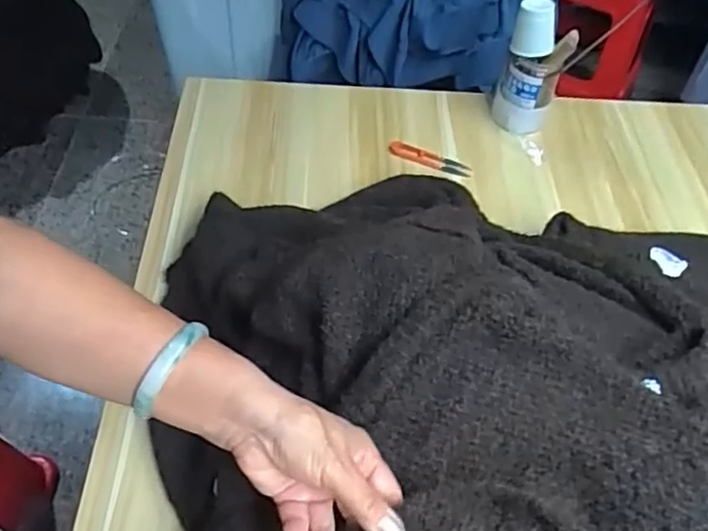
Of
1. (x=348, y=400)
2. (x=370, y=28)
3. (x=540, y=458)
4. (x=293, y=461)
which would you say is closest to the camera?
(x=293, y=461)

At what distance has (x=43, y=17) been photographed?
5.441 ft

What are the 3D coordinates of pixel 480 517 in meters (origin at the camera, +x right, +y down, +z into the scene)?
(0.082, 0.164, 0.420)

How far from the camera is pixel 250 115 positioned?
2.988ft

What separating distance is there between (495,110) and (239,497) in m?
0.704

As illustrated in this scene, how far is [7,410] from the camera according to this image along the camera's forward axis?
1.369 metres

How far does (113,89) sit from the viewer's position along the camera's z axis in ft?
6.668

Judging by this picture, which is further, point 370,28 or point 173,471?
point 370,28

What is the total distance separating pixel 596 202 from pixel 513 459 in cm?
54.1

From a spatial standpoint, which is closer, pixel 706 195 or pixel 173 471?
pixel 173 471

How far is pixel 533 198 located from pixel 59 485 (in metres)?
1.044

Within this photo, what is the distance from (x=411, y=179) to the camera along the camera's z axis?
81.2cm

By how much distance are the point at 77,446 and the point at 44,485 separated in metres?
0.115

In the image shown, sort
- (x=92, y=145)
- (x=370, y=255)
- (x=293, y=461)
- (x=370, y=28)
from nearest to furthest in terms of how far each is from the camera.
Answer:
(x=293, y=461) → (x=370, y=255) → (x=370, y=28) → (x=92, y=145)

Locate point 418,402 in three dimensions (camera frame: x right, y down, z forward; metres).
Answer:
(0.047, 0.100, 0.470)

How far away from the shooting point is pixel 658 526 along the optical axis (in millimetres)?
401

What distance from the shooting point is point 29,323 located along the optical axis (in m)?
0.382

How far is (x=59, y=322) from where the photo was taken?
0.382m

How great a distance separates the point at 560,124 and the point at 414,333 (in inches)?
24.20

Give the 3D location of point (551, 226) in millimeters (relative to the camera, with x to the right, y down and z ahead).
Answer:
(231, -45, 756)

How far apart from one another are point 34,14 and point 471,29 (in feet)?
3.761

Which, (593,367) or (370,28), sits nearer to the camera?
(593,367)

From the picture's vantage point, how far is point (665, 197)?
89.7 cm
